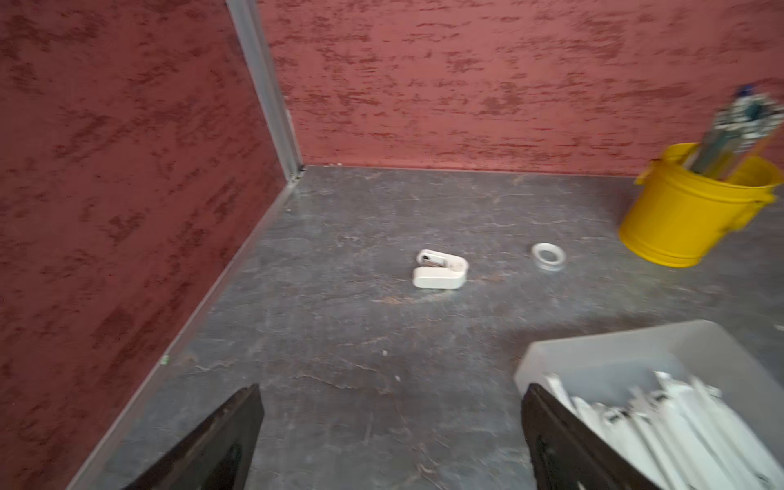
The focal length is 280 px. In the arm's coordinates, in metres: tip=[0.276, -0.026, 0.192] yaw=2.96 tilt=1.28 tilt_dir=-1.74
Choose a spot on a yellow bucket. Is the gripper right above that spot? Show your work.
Yellow bucket: pixel (687, 210)
Going straight down, the gripper lands at: (400, 487)
Offset right in the image: about 0.341 m
Offset up in the image: about 0.218 m
Image right, in the arm's axes = (cos(yaw), sin(yaw)) = (cos(2.96), sin(2.96)) = (-0.984, 0.181)
Image up, in the arm's axes = (-sin(yaw), cos(yaw)) = (-0.181, -0.984)
Move = offset right * image right + offset up * image up = 0.341 * (-0.984, 0.181) + 0.218 * (-0.181, -0.984) = (-0.375, -0.153) m
Goal = tip + move = (0.276, -0.026) + (-0.375, -0.153) = (-0.099, -0.179) m
Length of the move = sqrt((-0.375)^2 + (-0.153)^2) = 0.405 m
Lined up (within 0.02 m)? 0.405 >= 0.02, so no
